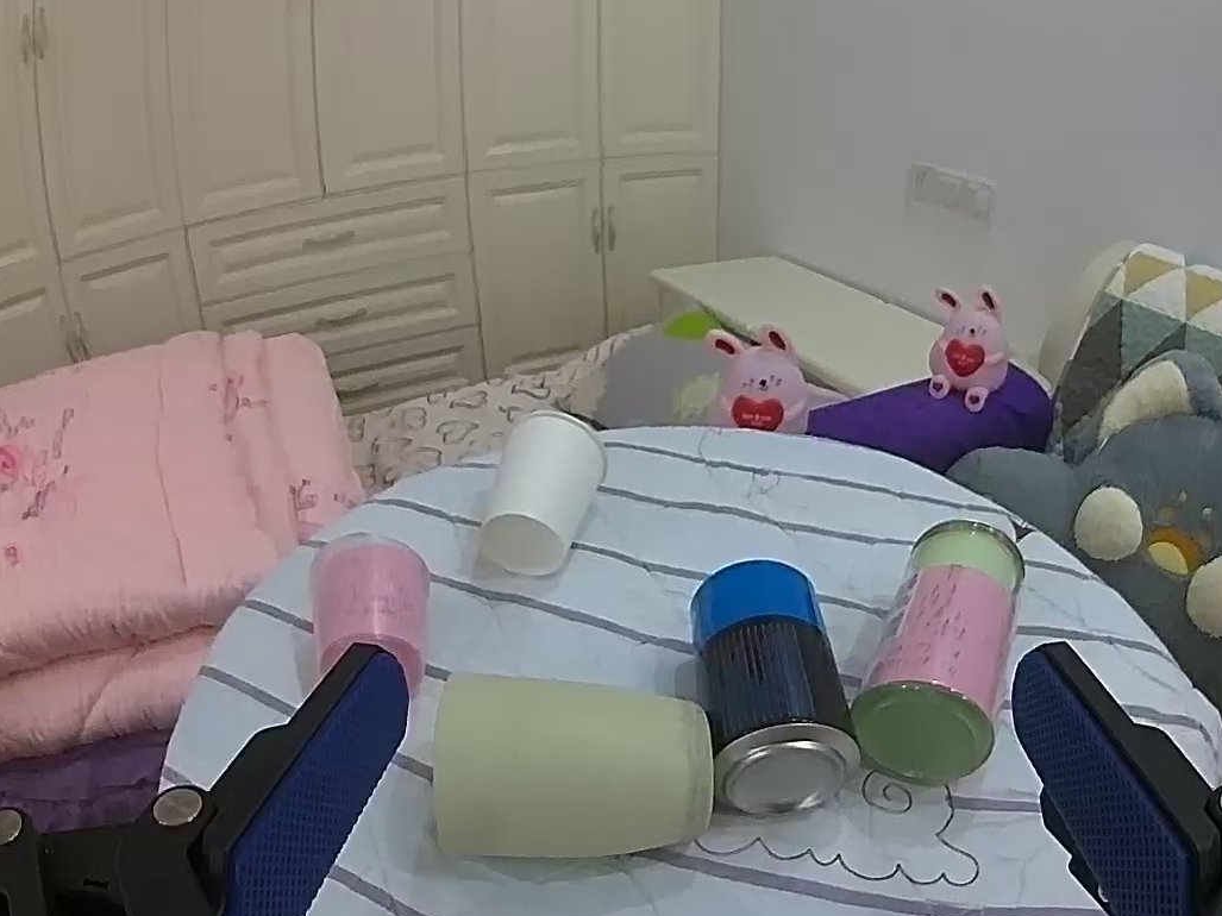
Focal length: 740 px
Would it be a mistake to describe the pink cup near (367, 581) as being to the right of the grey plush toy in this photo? yes
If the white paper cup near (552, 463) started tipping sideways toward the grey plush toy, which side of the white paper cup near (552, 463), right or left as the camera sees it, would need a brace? right
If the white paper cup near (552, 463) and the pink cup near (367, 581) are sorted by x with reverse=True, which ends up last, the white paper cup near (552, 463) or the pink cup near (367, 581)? the pink cup
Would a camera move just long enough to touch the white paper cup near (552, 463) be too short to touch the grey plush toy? yes
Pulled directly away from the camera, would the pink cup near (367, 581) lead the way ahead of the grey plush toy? no
